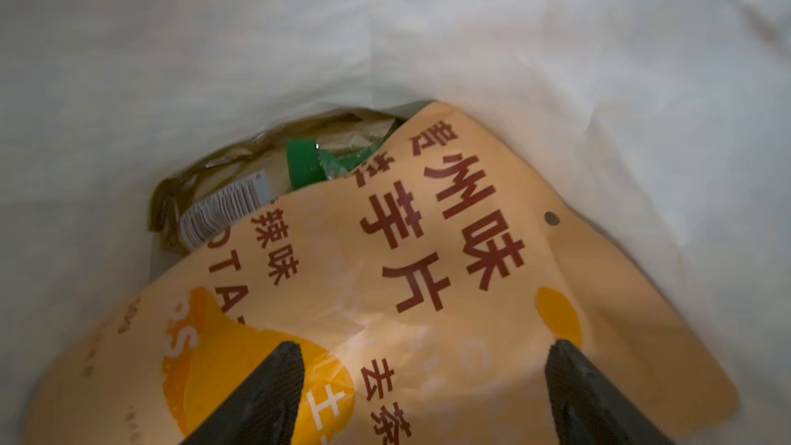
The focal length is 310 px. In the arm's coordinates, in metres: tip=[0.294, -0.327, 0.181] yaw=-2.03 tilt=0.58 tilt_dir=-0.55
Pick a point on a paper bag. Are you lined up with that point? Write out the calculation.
Paper bag: at (414, 28)
Spot straight below the gripper: (414, 316)
Offset right in the picture ≈ -0.001 m
Offset up in the picture ≈ 0.109 m
Picture right, in the arm's axes = (cos(yaw), sin(yaw)) = (cos(-2.03), sin(-2.03)) = (-0.443, -0.896)
Picture up, in the arm's axes = (-sin(yaw), cos(yaw)) = (0.896, -0.443)
Move = offset right * picture right + offset up * picture up = -0.001 * (-0.443, -0.896) + 0.109 * (0.896, -0.443) = (0.098, -0.047) m
New position = tip + move = (0.294, -0.327) + (0.098, -0.047) = (0.392, -0.374) m
Distance to move = sqrt(0.098^2 + (-0.047)^2) = 0.109 m
Lined up (within 0.02 m)? 0.109 >= 0.02, so no
